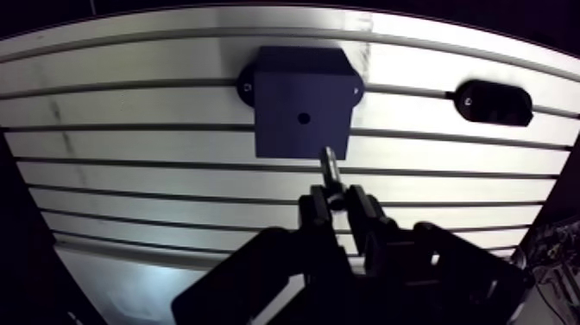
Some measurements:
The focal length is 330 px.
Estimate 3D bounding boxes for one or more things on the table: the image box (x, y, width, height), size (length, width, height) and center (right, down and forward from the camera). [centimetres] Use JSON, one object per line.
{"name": "black plastic part", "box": [452, 80, 81, 46], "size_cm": [9.6, 3.8, 3.8], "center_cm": [21.5, -6.2, 29.1]}

